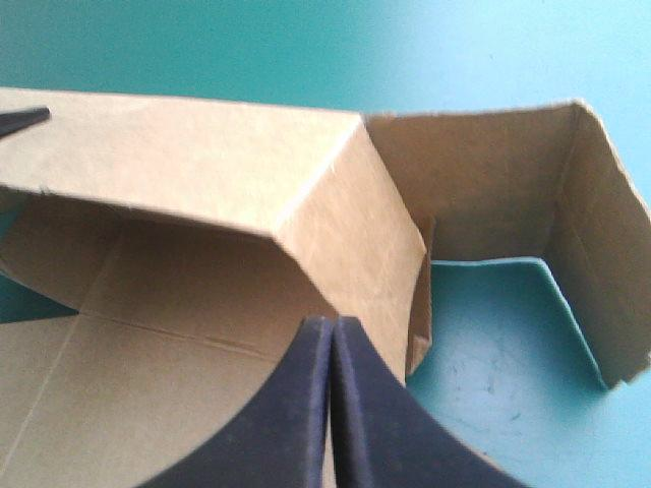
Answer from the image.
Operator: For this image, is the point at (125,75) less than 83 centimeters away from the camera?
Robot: Yep.
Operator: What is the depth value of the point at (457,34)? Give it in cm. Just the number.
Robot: 50.3
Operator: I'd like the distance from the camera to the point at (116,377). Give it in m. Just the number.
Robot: 0.390
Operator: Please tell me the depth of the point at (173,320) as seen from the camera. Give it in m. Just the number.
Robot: 0.403
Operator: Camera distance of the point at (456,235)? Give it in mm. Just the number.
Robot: 357
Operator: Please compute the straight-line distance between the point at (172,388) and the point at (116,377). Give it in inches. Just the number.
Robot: 2.0
